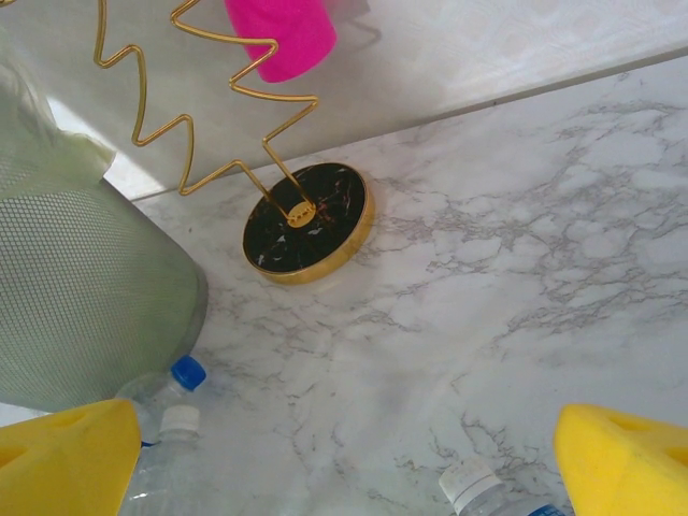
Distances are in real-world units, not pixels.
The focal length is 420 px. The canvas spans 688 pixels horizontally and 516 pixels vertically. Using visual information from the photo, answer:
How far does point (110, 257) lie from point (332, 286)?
0.200m

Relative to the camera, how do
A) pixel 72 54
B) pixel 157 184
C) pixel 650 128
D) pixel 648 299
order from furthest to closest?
1. pixel 157 184
2. pixel 72 54
3. pixel 650 128
4. pixel 648 299

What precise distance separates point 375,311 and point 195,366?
177 mm

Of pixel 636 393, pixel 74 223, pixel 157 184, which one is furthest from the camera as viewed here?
pixel 157 184

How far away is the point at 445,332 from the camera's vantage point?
0.339m

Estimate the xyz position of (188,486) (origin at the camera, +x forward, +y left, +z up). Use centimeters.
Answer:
(35.9, 13.3, -19.2)

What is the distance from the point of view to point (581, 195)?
35.4 cm

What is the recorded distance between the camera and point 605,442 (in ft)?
0.252

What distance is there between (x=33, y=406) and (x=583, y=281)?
493 mm

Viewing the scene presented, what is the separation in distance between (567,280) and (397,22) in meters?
0.287

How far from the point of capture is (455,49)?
42.4cm

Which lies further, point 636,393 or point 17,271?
point 17,271

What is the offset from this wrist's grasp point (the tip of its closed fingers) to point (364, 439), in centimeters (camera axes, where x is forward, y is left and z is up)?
(22.6, -1.5, -9.8)

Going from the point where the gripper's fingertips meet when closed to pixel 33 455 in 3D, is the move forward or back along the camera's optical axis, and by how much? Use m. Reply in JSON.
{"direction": "back", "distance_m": 0.027}

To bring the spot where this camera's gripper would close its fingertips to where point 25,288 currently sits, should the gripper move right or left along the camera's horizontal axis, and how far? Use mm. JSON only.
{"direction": "left", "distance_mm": 235}

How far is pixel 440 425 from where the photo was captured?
0.302 metres

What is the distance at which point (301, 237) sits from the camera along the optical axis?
0.441 m

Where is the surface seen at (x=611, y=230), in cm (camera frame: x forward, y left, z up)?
(32.7, -20.8, 2.4)

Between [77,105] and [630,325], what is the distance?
64.4 cm

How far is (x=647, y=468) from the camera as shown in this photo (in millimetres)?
66

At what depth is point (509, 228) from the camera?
366 mm

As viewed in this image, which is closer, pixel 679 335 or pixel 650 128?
pixel 679 335

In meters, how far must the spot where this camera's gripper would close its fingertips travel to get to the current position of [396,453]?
0.237

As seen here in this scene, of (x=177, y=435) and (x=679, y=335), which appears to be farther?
(x=177, y=435)

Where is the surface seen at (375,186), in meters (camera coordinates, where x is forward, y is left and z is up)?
(0.466, -0.035, 0.083)

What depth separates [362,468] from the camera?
308 millimetres

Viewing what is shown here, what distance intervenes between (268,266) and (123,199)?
0.154 meters
